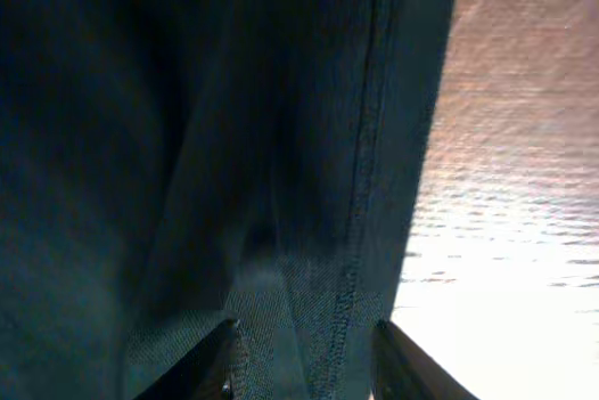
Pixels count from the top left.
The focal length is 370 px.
From the wrist cam's viewpoint, getting the tool on the fabric @ 117,171 means going up.
